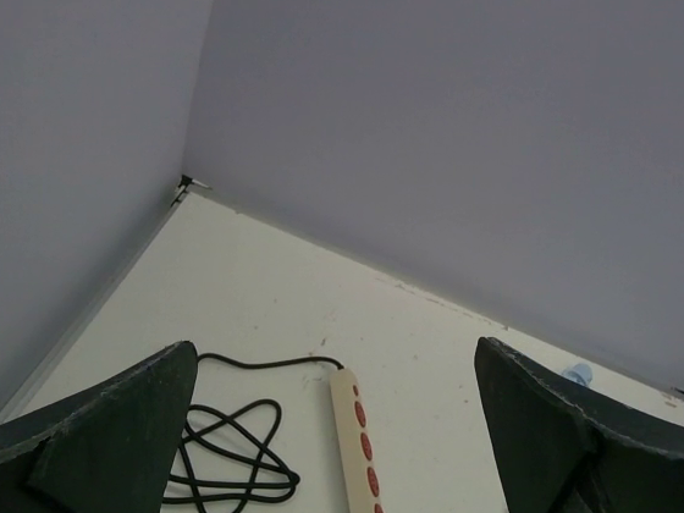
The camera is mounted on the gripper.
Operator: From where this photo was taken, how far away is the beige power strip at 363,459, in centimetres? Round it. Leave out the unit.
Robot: 59
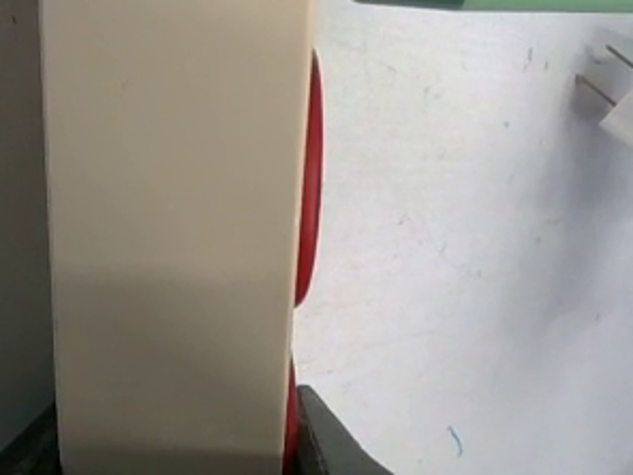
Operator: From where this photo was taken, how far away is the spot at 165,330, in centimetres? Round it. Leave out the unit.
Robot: 10
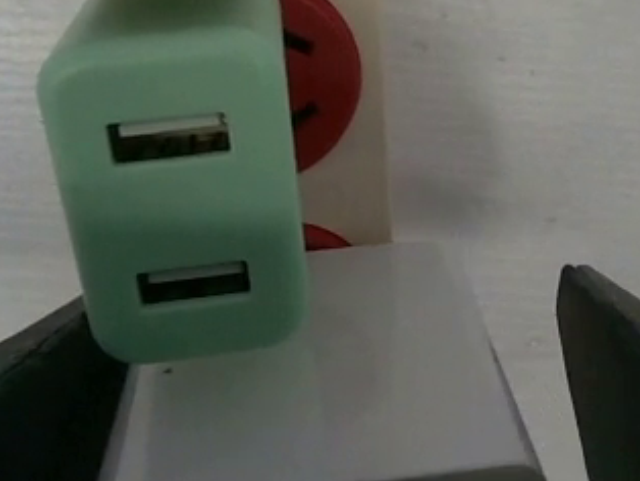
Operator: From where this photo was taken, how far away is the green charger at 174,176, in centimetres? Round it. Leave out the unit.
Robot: 9
